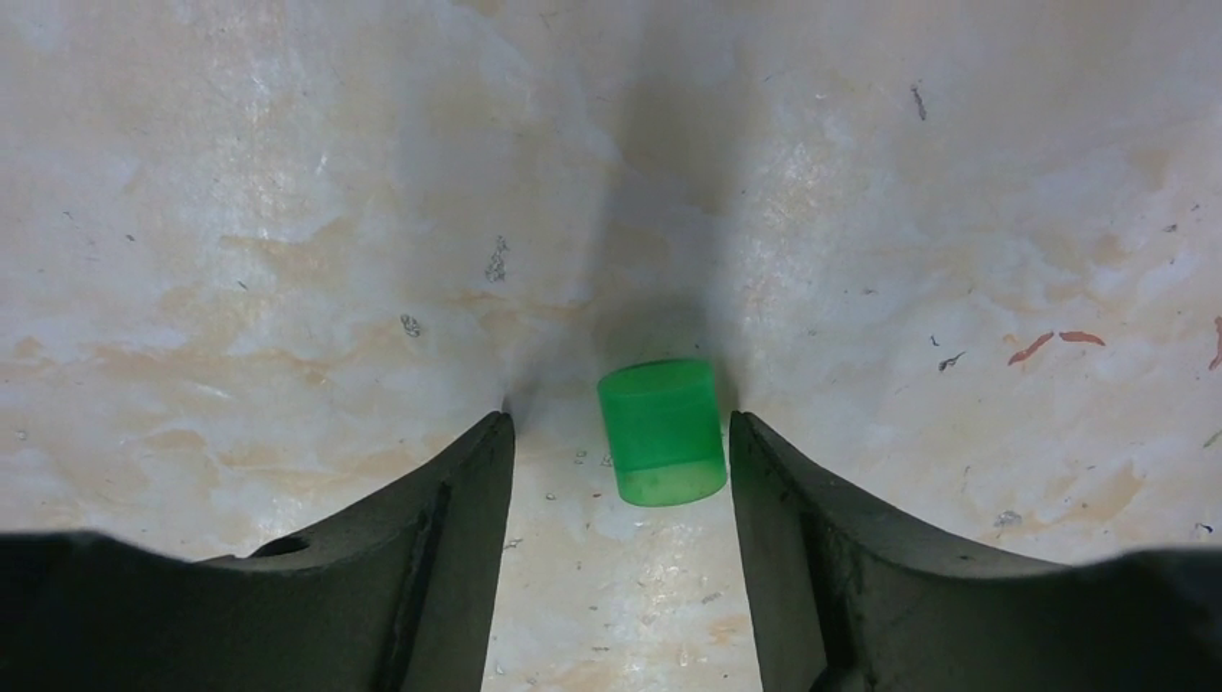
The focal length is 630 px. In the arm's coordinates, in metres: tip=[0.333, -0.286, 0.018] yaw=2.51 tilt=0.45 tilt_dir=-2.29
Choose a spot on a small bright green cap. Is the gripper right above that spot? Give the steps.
Small bright green cap: at (654, 395)
Where the gripper would land: (621, 426)
Gap right in the picture ≈ 0.007 m
Gap up in the picture ≈ 0.013 m
Picture right, in the arm's axes = (cos(yaw), sin(yaw)) = (cos(2.51), sin(2.51)) = (-0.807, 0.590)
Picture up, in the arm's axes = (-sin(yaw), cos(yaw)) = (-0.590, -0.807)
Move = gap right * picture right + gap up * picture up = 0.007 * (-0.807, 0.590) + 0.013 * (-0.590, -0.807) = (-0.013, -0.006) m
Target = tip + move = (0.333, -0.286) + (-0.013, -0.006) = (0.320, -0.292) m
Distance to move = sqrt((-0.013)^2 + (-0.006)^2) = 0.014 m
Lined up (within 0.02 m)? 0.014 < 0.02, so yes
